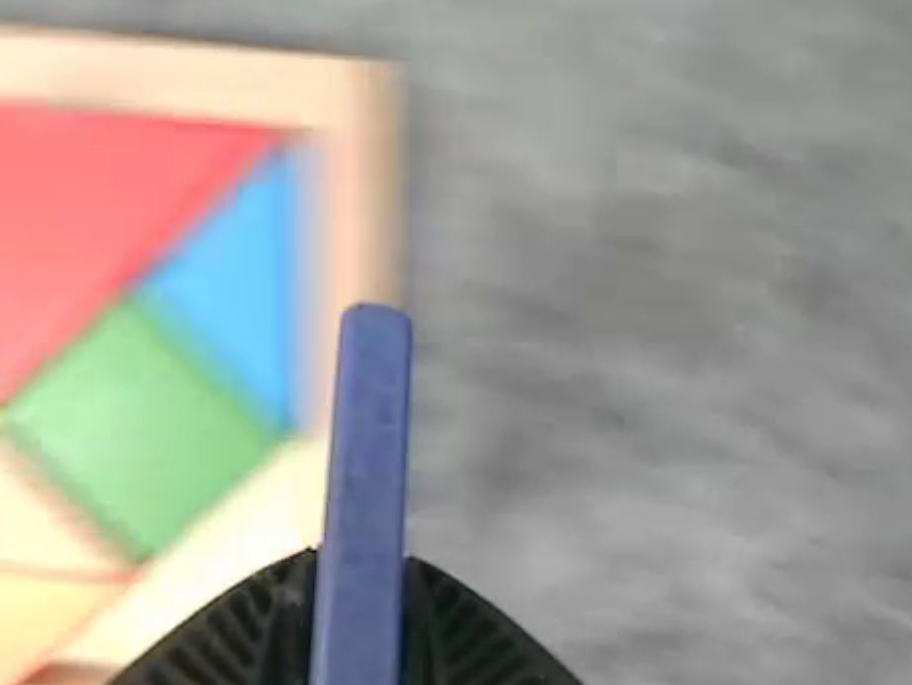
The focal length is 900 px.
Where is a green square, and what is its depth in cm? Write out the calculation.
Pixel: (129, 422)
Edges: (63, 353), (211, 502)
Size in pixels = √((211 − 63)² + (502 − 353)²) = 210 px
Physical size ≈ 3.4 cm
Distance from the camera = focal length × physical size / size in pixels = 900 × 3.4 / 210 = 14.6 cm
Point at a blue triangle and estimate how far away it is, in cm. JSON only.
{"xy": [218, 293], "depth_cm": 14.1}
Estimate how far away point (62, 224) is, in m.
0.14
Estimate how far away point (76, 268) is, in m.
0.14
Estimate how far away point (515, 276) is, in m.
0.15
